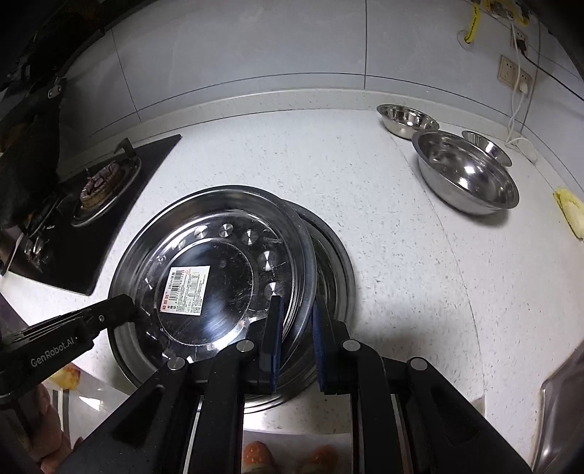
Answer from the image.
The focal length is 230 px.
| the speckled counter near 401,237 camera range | 22 cm |
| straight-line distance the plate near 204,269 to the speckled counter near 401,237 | 20 cm |
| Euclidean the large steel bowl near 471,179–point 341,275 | 29 cm |
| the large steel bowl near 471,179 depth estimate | 26 cm |
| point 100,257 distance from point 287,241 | 28 cm |
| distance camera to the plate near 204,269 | 16 cm |
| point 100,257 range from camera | 23 cm |
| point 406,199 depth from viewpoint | 25 cm |
